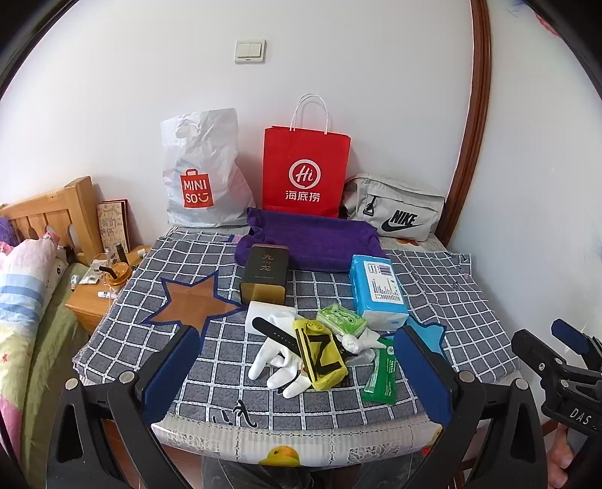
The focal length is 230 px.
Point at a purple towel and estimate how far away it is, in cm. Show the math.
Position in the image: (320, 243)
Edges: (243, 236), (380, 246)
Apparent size = √((380 − 243)² + (246 − 236)²) = 137 px
Actual size ≈ 34.8 cm
Depth = focal length × actual size / apparent size = 230 × 34.8 / 137 = 58.4 cm
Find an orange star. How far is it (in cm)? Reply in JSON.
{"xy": [193, 304], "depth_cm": 39.5}
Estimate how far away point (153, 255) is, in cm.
47.9
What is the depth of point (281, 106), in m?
0.578
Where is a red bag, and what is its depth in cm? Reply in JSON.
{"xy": [304, 162], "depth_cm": 57.4}
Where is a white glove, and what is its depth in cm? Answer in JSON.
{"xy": [289, 362], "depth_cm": 30.4}
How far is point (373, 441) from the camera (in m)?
0.236
